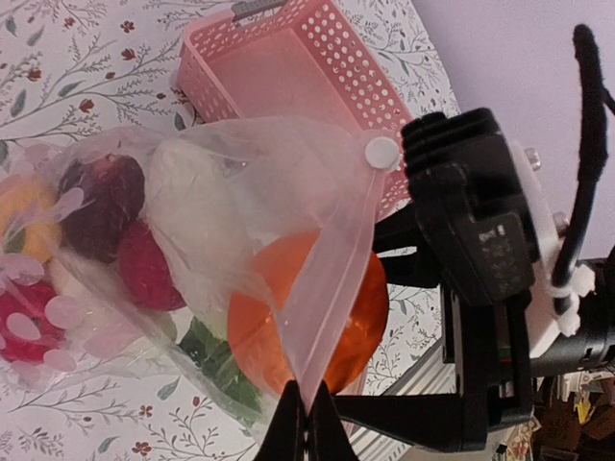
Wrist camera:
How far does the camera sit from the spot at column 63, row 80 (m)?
0.248 m, roughly.
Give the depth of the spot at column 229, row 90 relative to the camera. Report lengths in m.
0.345 m.
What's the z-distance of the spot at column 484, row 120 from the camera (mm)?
Looks like 65 mm.
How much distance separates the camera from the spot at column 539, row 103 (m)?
That's 0.528 m.
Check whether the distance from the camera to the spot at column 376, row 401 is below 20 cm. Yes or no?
Yes
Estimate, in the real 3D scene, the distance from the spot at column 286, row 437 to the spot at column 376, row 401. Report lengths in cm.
They're about 6.0 cm apart.
